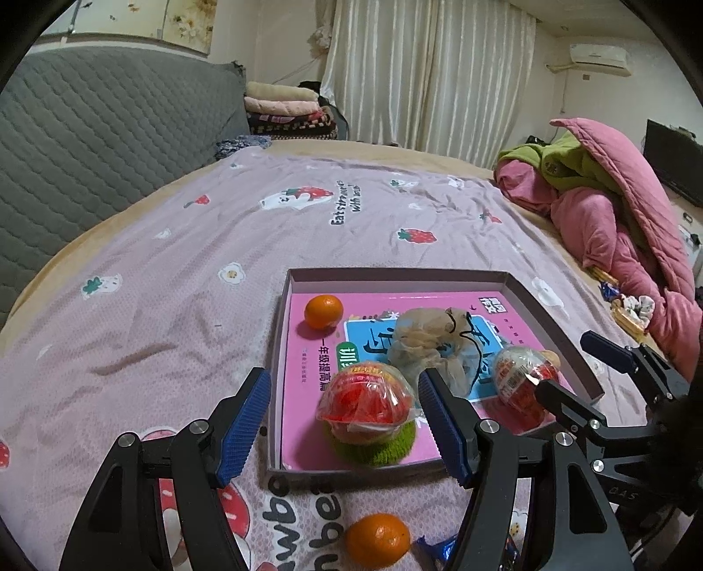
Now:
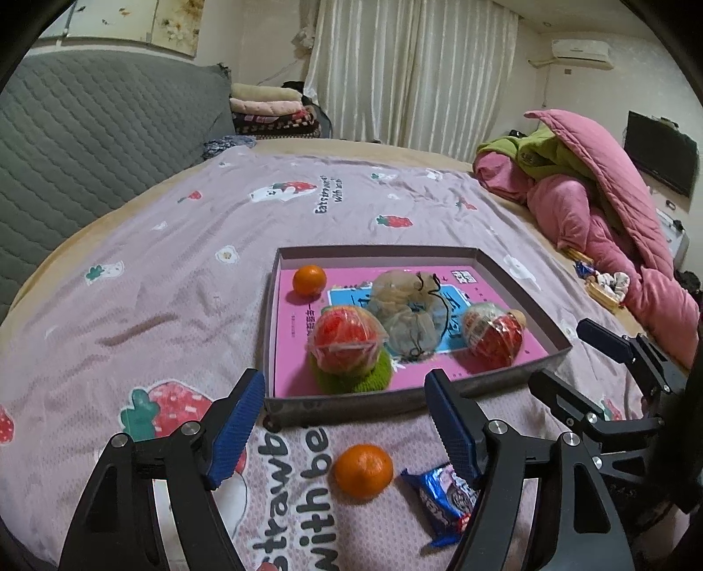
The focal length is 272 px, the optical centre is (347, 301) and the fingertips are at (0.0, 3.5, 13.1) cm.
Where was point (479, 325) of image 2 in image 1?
[514, 376]
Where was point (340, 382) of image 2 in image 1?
[358, 451]
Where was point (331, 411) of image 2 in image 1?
[345, 481]
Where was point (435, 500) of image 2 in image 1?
out of view
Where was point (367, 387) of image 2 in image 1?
[387, 456]
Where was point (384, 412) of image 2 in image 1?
[404, 477]
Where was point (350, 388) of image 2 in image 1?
[369, 458]
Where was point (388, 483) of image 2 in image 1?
[404, 554]
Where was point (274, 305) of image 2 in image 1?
[283, 340]
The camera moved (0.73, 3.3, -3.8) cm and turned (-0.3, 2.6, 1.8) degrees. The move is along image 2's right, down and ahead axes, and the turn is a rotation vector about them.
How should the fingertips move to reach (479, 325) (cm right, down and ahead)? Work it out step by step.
Match in image 1: (514, 376)
Lens distortion: too large to triangulate
Depth by eye ≈ 22.5 cm
Right of the camera ≈ 11.9 cm
Down from the camera ≈ 2.2 cm
Offset = (right, down, depth) - fingertips = (11.9, 2.2, 22.5) - (0.0, 3.5, 13.1) = (11.9, -1.3, 9.4) cm
Would closing now pinch that exact spot? no
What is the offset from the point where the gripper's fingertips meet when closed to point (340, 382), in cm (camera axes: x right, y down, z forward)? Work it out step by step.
Match in image 1: (358, 451)
Lens distortion: too large to triangulate
Depth by eye ≈ 19.0 cm
Right of the camera ≈ -0.5 cm
Down from the camera ≈ 5.9 cm
Offset = (right, down, depth) - fingertips = (-0.5, 5.9, 19.0) - (0.0, 3.5, 13.1) = (-0.5, 2.4, 5.9) cm
Would closing now pinch that exact spot? no
